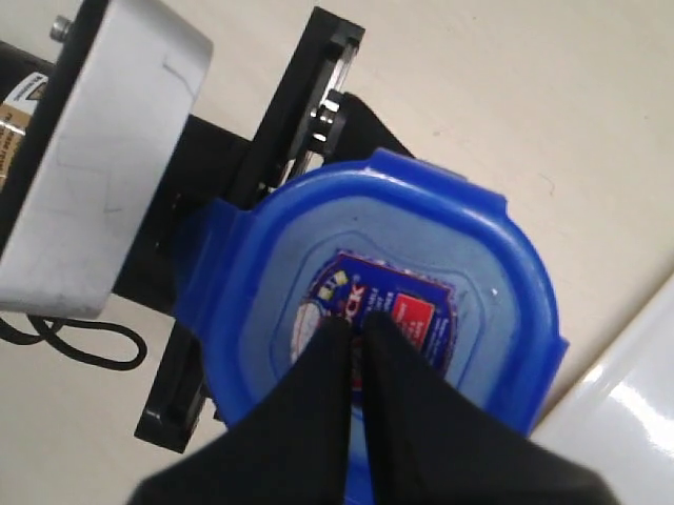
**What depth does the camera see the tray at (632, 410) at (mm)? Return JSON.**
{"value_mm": 282}

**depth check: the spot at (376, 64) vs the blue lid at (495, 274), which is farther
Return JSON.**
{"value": "spot at (376, 64)"}

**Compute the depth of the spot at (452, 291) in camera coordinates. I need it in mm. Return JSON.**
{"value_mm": 118}

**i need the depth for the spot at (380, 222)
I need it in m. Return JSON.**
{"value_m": 0.118}

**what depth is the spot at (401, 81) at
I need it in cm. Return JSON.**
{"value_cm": 30.5}

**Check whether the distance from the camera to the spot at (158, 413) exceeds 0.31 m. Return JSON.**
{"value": false}

